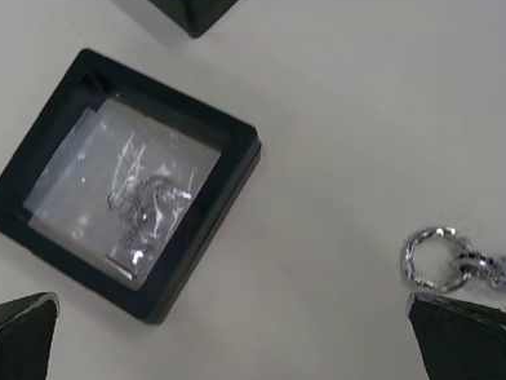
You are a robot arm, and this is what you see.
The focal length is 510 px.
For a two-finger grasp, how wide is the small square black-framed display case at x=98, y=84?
Around 2.9 inches
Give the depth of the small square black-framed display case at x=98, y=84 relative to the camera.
Around 6.9 inches
